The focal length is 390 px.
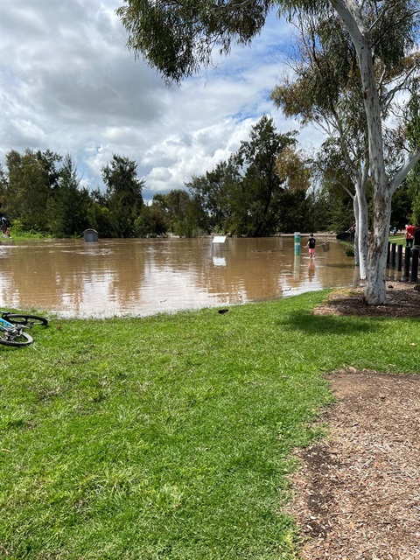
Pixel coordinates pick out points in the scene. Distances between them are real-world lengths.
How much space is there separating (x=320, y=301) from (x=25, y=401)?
735 centimetres

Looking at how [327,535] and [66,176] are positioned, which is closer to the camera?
[327,535]

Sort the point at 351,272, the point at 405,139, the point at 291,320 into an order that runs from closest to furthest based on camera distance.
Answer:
1. the point at 291,320
2. the point at 405,139
3. the point at 351,272

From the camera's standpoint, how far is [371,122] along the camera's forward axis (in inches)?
319

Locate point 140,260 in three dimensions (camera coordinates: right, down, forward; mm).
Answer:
(-4528, -1282, 25391)

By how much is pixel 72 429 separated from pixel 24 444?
391 millimetres

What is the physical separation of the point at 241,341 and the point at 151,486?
3574mm

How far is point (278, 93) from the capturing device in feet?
55.6

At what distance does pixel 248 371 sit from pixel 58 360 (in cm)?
262

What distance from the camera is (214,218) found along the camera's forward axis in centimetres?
7031

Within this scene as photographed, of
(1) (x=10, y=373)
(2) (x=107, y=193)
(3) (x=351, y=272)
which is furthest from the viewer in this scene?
(2) (x=107, y=193)

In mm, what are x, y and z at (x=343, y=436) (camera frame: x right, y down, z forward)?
(1102, 1290, 3223)

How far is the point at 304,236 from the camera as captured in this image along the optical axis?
57219mm

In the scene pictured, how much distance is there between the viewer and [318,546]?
6.98 ft

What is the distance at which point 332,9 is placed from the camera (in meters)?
9.57

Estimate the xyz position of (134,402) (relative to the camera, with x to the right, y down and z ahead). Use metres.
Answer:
(-0.77, 1.25, 3.96)

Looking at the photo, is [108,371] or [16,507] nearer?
[16,507]

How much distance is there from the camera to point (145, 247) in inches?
1580

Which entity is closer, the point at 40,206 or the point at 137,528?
the point at 137,528

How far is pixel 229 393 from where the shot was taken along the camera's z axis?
13.4 ft

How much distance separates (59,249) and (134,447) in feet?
111

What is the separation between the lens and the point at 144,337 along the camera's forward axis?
6.56 meters

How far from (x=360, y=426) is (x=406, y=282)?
36.5 feet
